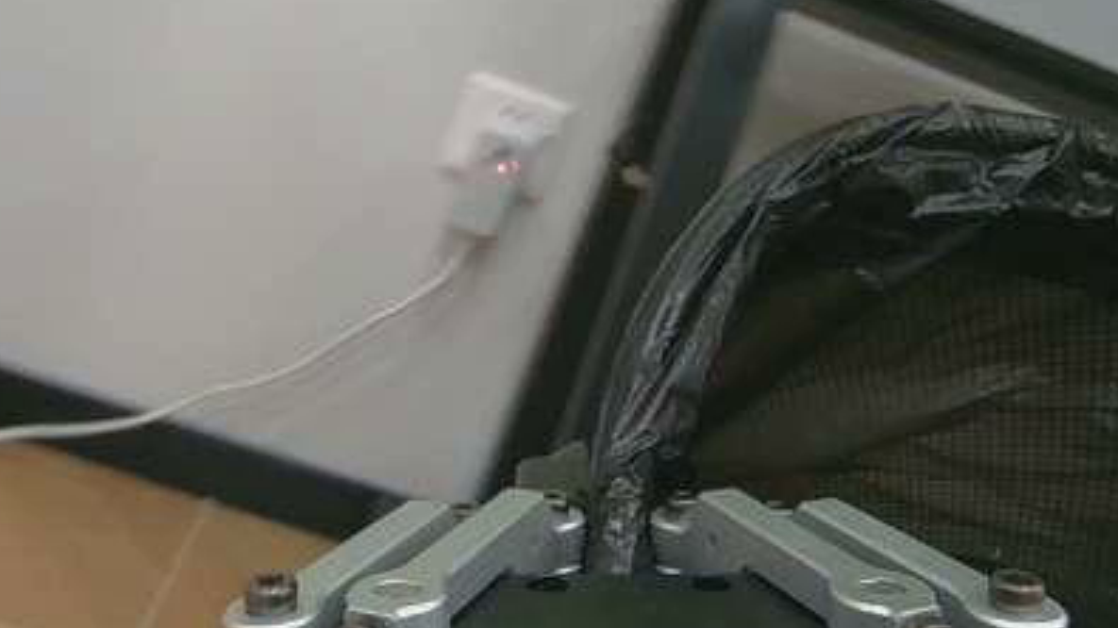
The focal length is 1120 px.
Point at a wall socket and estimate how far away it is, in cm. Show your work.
Location: (496, 106)
Endpoints: (454, 116), (553, 150)
Size in the image = sqrt((553 - 454)^2 + (150 - 116)^2) = 105 px
Real size ≈ 8.4 cm
Depth = focal length * real size / size in the image = 1120 * 8.4 / 105 = 89.6 cm
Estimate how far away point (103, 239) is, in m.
0.918
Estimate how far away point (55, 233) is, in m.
0.916
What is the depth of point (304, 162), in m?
0.908
